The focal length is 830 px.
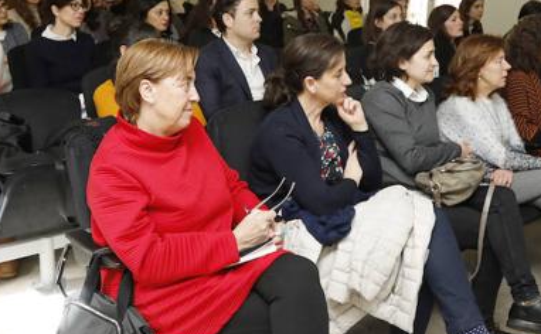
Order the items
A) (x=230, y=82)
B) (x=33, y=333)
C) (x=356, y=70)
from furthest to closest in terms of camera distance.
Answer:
(x=356, y=70) → (x=230, y=82) → (x=33, y=333)

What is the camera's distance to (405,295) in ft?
7.73

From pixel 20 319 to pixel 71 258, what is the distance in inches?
26.2

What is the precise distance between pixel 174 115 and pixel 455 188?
3.93 ft

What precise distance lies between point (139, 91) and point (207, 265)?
0.48 metres

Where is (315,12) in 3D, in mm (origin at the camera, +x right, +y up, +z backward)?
(421, 1469, -7914)

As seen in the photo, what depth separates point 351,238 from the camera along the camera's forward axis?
2.39m

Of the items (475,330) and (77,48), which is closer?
(475,330)

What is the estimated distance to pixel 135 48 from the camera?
7.02 ft

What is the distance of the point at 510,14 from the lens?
28.9 feet

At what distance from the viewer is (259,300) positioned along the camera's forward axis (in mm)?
2077

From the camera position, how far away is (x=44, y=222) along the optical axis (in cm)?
318

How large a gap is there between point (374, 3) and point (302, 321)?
10.4 feet

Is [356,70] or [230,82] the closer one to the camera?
[230,82]

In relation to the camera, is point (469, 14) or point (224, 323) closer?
point (224, 323)

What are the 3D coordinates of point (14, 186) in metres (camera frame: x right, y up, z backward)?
(-0.95, -0.07, -3.04)

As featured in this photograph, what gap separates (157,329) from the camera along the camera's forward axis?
2038 mm

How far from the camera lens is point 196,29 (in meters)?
5.19

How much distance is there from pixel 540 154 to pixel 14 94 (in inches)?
87.4

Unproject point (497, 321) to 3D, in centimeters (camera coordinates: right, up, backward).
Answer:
(89, -61, -326)

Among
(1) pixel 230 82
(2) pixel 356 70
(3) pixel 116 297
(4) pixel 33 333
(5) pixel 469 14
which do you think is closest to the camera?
(3) pixel 116 297

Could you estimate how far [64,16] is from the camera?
13.8ft

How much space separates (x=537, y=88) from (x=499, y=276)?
1062 millimetres
